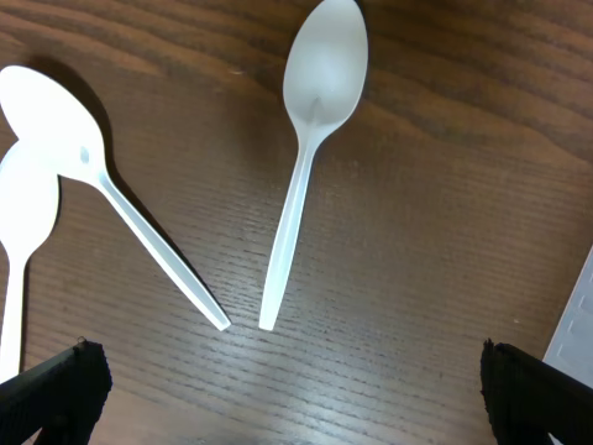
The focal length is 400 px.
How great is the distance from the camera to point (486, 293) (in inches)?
8.39

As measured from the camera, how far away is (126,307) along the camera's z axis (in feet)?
0.733

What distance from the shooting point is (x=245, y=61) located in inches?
7.84

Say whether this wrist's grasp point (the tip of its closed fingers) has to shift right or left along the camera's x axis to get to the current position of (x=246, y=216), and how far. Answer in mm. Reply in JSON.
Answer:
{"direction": "left", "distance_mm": 24}

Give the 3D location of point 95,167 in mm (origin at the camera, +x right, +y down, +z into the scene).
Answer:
(-103, -28, 204)

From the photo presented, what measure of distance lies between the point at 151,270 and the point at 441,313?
15.9 cm

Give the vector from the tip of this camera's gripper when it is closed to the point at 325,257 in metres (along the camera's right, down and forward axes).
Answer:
(0.018, -0.015, 0.119)

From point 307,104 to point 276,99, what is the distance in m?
0.018

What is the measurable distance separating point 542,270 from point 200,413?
0.205 metres

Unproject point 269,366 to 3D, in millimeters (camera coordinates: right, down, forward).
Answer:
(-15, 81, 225)

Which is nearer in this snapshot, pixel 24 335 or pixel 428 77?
pixel 428 77

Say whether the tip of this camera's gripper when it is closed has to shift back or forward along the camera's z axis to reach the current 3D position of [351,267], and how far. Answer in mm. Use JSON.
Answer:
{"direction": "forward", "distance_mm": 119}

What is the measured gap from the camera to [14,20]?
201 mm

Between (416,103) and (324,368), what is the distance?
0.491 feet

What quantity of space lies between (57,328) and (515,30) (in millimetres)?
289

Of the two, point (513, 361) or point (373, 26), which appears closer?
point (513, 361)

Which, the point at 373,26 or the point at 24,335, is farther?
the point at 24,335

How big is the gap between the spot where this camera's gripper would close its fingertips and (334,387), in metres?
0.145

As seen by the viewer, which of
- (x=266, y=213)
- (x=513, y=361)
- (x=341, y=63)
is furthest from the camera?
(x=266, y=213)

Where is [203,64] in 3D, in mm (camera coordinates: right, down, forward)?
(-47, -79, 200)

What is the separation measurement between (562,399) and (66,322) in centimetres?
24.0

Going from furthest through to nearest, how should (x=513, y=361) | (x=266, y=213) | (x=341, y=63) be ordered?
(x=266, y=213) > (x=341, y=63) > (x=513, y=361)

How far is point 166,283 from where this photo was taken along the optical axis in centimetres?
22.0

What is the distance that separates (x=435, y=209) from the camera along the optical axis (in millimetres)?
207

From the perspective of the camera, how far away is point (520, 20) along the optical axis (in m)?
0.191

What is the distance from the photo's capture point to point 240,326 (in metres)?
0.222

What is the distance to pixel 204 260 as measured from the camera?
0.217 metres
